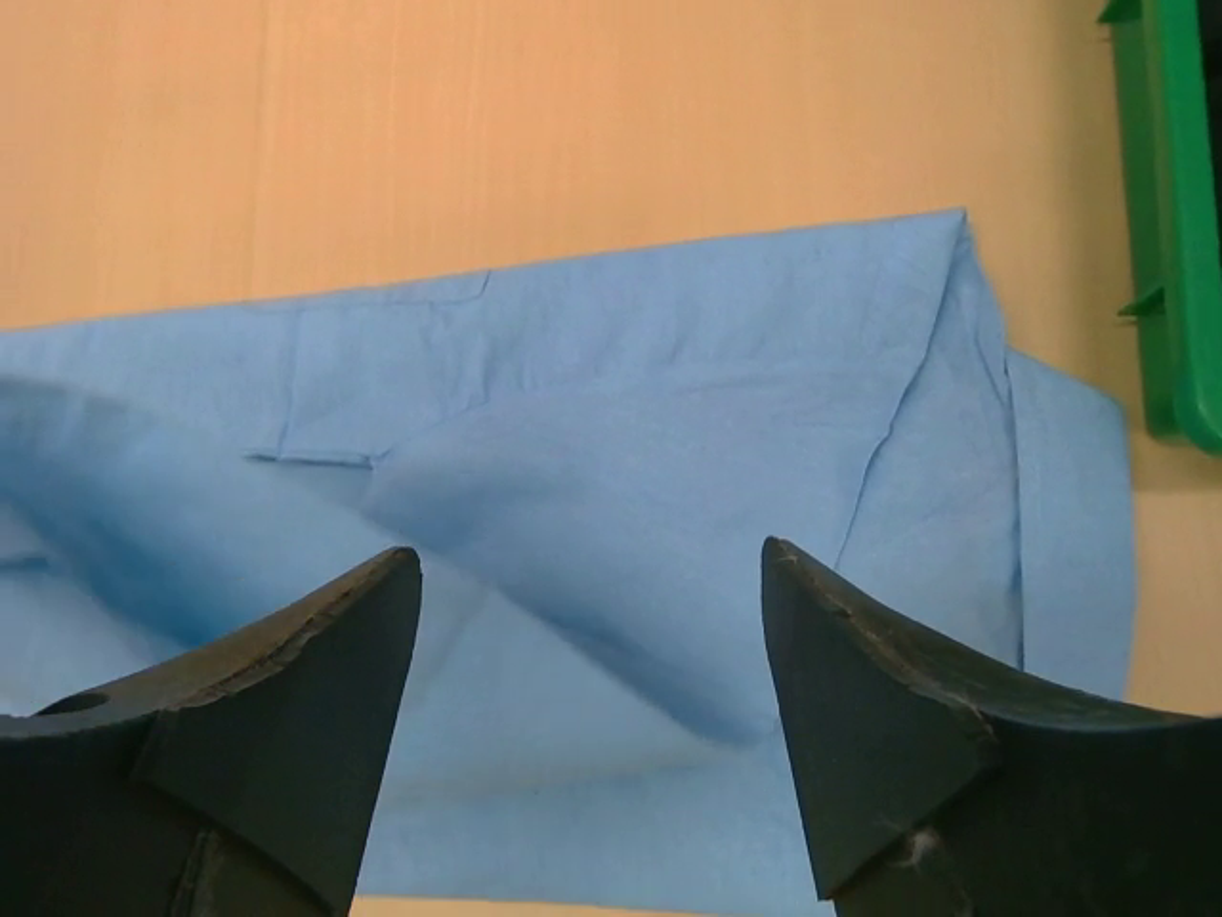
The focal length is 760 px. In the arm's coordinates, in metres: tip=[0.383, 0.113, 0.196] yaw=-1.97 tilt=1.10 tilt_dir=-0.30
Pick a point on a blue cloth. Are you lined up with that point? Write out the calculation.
Blue cloth: at (587, 434)
Where the gripper would land if it went straight down: (675, 595)
Gap right in the image ~ -0.035 m
Gap up in the image ~ 0.067 m
Image right, in the arm's axes = (cos(yaw), sin(yaw)) = (cos(-1.97), sin(-1.97)) = (-0.389, -0.921)
Image up, in the arm's axes = (-sin(yaw), cos(yaw)) = (0.921, -0.389)
Move = gap right * image right + gap up * image up = -0.035 * (-0.389, -0.921) + 0.067 * (0.921, -0.389) = (0.075, 0.006) m
Goal = tip + move = (0.383, 0.113) + (0.075, 0.006) = (0.458, 0.119) m
Distance to move = sqrt(0.075**2 + 0.006**2) = 0.075 m
Lined up (within 0.02 m)? 0.075 >= 0.02, so no
